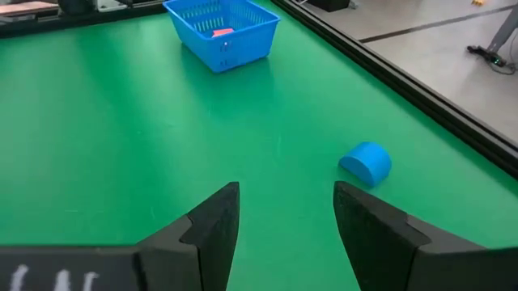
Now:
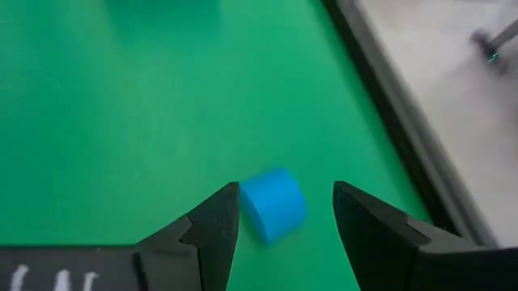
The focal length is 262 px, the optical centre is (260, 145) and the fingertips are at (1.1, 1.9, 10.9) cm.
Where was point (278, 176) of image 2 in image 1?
[367, 145]
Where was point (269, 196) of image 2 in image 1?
[367, 157]
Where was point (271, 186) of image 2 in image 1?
[365, 150]
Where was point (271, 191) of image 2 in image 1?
[366, 152]
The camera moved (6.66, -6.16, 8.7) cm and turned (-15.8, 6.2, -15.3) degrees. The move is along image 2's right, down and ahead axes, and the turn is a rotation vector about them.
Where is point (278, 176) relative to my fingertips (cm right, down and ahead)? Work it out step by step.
In image 1: (367, 145)
Lens distortion: small
Corrected for the turn = (367, 145) rotated by (15.8, -6.2, 15.3) degrees = (343, 98)
Disparity in y = 98 − 176 = -78 px
Pixels from centre = 98 − 145 = -47 px
Depth = (focal length × move down − pixels from centre × move ahead) / disparity = (262 × (-6.16) − (-47) × 8.7) / (-78) = (-1613.92 − (-408.9)) / (-78) = -1205.02 / (-78) = 15.4 cm
Right of the camera = (x − centre x) × depth / focal length = (278 − 260) × 15.4 / 262 = 1.1 cm
Down from the camera = (y − centre y) × depth / focal length = (176 − 145) × 15.4 / 262 = 1.8 cm
From the fingertips = (right, down, depth) − fingertips = (1.1, 1.8, 15.4) − (1.1, 1.9, 10.9) = (0.0, -0.1, 4.5) cm
Between the fingers? no
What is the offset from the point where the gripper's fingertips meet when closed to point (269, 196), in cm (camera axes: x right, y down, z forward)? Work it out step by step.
In image 1: (367, 157)
Lens distortion: small
Corrected for the turn = (367, 157) rotated by (15.8, -6.2, 15.3) degrees = (339, 109)
Disparity in y = 109 − 196 = -87 px
Pixels from centre = 109 − 145 = -36 px
Depth = (focal length × move down − pixels from centre × move ahead) / disparity = (262 × (-6.16) − (-36) × 8.7) / (-87) = (-1613.92 − (-313.2)) / (-87) = -1300.72 / (-87) = 15.0 cm
Right of the camera = (x − centre x) × depth / focal length = (269 − 260) × 15.0 / 262 = 0.5 cm
Down from the camera = (y − centre y) × depth / focal length = (196 − 145) × 15.0 / 262 = 2.9 cm
From the fingertips = (right, down, depth) − fingertips = (0.5, 2.9, 15.0) − (1.1, 1.9, 10.9) = (-0.6, 1.0, 4.1) cm
Between the fingers? no
